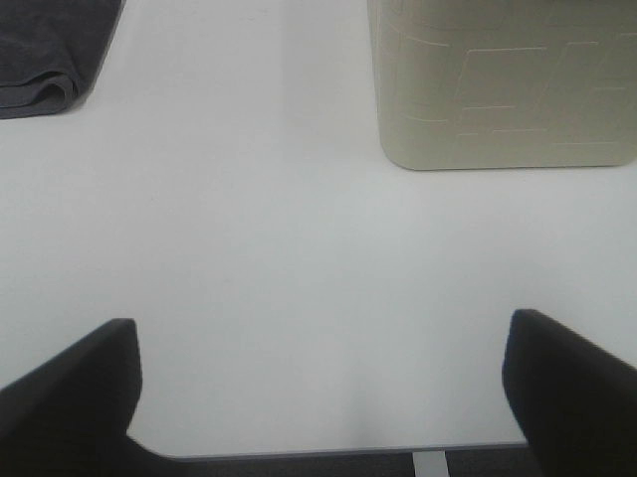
[request] Report the depth value at point (153, 397).
[reply] The depth of point (153, 397) is 32.6 centimetres.
[request] Point (182, 84) is how far from the camera?
[reply] Relative to the camera, point (182, 84) sits at a depth of 48.3 centimetres.
[request] Judging from the image, how far is point (61, 177) from point (153, 397)?
[reply] The 3D distance between point (61, 177) and point (153, 397) comes to 21.4 centimetres.
[request] How far would I have to move to get from point (182, 84) to point (370, 313) in a straight line?
[reply] The vector from point (182, 84) to point (370, 313) has a length of 29.1 centimetres.
[request] Compare the depth of point (370, 313) and point (11, 170). Which is farther?
[reply] Checking point (370, 313) against point (11, 170), the farther from the camera turns out to be point (11, 170).
[request] What distance is there between point (438, 219) and point (11, 170)?
[reply] The segment joining point (438, 219) and point (11, 170) has a length of 36.3 centimetres.
[request] What depth does the camera see point (438, 219) at?
[reply] The camera is separated from point (438, 219) by 39.1 centimetres.
[request] Quick one: point (61, 177) or point (183, 17), which is farther out from the camera?
[reply] Between point (183, 17) and point (61, 177), the greater distance from the camera belongs to point (183, 17).
